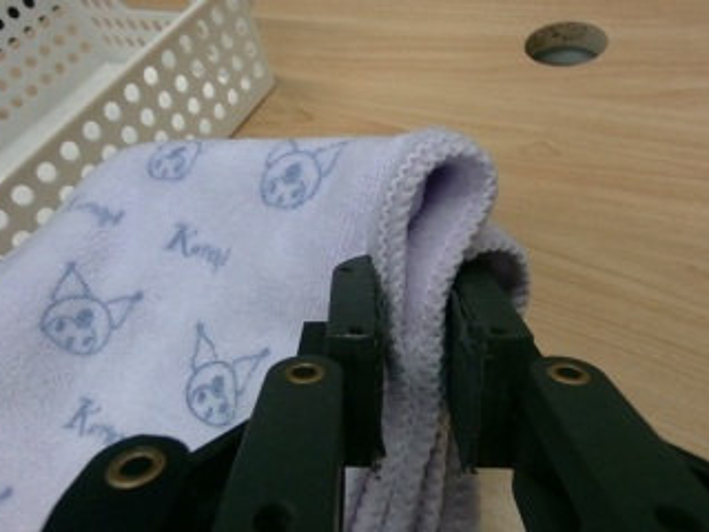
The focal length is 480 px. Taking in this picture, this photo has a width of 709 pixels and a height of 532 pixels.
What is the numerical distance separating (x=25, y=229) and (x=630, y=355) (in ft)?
0.864

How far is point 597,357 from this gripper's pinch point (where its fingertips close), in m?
0.113

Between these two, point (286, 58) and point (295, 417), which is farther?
point (286, 58)

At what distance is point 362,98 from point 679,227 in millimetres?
196

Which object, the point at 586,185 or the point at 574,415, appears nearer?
the point at 574,415

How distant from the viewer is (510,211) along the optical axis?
0.233 metres

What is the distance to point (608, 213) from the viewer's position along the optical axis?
220 millimetres

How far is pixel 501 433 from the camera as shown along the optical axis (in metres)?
0.077

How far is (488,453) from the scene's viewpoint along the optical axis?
0.078 meters

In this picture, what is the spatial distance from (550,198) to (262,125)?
0.190 metres

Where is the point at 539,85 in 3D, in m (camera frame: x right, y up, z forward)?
(0.110, 0.107, 0.283)

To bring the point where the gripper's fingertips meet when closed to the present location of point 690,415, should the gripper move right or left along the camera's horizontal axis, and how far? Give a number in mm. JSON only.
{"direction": "right", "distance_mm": 107}

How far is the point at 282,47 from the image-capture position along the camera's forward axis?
1.232 feet

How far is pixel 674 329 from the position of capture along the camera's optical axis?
0.183 metres

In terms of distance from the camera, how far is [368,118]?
0.299 metres

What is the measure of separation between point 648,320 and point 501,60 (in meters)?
0.193

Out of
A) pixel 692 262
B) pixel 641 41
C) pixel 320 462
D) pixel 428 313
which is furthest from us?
pixel 641 41

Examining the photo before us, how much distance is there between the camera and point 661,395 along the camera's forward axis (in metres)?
0.171

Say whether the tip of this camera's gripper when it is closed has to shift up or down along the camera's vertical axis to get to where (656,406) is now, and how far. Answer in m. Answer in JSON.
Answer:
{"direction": "down", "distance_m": 0.042}

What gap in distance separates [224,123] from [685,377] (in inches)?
10.97

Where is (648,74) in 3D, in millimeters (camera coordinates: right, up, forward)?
(166, 109, 267)

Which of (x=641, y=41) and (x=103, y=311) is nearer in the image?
(x=103, y=311)

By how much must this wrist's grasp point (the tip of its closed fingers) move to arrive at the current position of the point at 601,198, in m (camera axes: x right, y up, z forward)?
(0.106, 0.041, 0.114)

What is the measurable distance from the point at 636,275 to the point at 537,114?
0.375 ft

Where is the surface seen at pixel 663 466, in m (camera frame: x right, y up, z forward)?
(0.034, -0.022, 0.051)

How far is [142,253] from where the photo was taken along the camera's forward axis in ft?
0.491

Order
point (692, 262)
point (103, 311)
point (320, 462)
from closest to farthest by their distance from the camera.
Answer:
point (320, 462) < point (103, 311) < point (692, 262)
